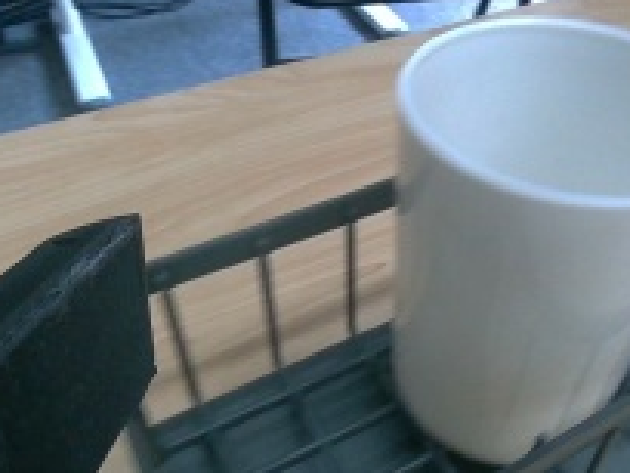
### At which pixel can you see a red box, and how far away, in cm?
I can't answer that: there isn't a red box in the photo.

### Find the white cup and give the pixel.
(560, 233)

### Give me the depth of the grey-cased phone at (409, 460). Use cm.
I can't find the grey-cased phone in this picture.

